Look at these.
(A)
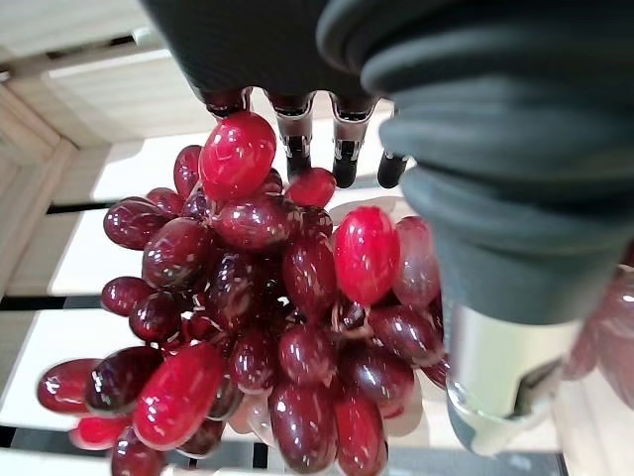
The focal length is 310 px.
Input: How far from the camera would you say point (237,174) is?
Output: 4.1 inches
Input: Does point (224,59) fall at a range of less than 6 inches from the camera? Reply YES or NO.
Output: YES
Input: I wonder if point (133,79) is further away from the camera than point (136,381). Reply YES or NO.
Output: YES
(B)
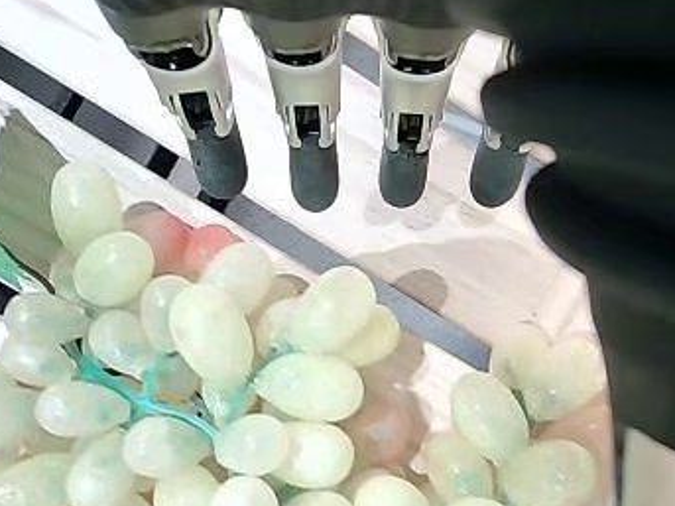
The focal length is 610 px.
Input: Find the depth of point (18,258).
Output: 9.4 inches
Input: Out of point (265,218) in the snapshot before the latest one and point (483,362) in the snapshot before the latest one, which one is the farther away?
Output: Point (265,218) in the snapshot before the latest one
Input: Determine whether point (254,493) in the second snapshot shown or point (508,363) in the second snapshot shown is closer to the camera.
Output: Point (254,493) in the second snapshot shown
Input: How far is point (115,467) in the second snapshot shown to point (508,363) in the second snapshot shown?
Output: 5.5 inches
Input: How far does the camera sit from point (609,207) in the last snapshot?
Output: 2.4 inches
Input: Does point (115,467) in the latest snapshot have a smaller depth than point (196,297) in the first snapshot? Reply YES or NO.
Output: NO
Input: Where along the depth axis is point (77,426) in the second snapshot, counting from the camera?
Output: 7.1 inches
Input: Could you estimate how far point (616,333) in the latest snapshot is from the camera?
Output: 2.6 inches
